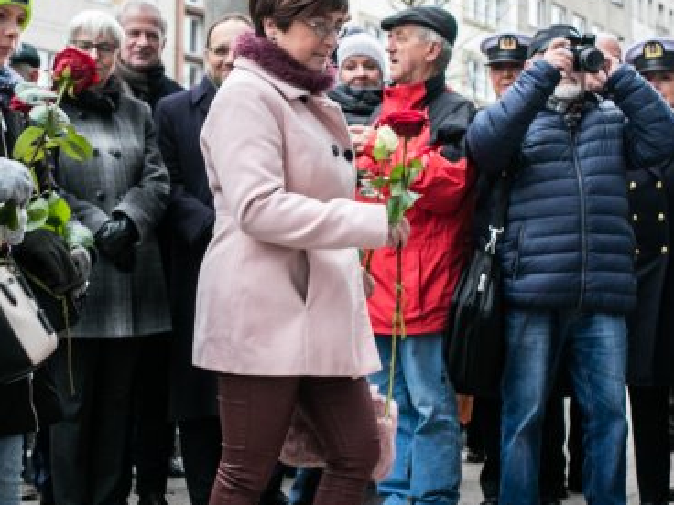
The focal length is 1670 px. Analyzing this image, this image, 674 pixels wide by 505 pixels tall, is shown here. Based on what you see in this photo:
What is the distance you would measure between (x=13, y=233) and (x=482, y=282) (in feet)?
10.2

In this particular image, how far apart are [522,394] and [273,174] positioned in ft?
8.09

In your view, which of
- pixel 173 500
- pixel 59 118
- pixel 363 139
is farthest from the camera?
pixel 173 500

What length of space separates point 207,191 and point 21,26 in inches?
118

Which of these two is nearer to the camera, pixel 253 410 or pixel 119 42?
pixel 253 410

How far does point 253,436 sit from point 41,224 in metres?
1.02

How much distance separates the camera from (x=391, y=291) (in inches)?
288

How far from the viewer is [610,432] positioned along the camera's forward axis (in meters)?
7.13

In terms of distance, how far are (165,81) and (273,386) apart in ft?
11.4

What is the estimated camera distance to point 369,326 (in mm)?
5219

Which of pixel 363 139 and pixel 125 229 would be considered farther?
pixel 125 229

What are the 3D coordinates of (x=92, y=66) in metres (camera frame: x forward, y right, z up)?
(4.92, -0.72, 0.55)

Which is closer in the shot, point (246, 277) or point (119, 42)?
point (246, 277)

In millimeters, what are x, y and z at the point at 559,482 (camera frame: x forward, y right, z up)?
(8696, 1157, -1197)

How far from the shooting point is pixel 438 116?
7.24m

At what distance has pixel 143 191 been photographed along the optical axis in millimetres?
7227

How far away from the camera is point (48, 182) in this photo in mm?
5086

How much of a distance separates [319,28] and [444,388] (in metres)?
2.50

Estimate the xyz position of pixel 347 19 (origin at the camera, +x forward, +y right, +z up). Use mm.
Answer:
(5502, 32, 766)

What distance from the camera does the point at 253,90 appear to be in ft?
16.5

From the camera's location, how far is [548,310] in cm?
705

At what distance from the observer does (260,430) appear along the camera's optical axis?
502 centimetres

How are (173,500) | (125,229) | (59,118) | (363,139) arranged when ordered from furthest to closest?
(173,500)
(125,229)
(363,139)
(59,118)
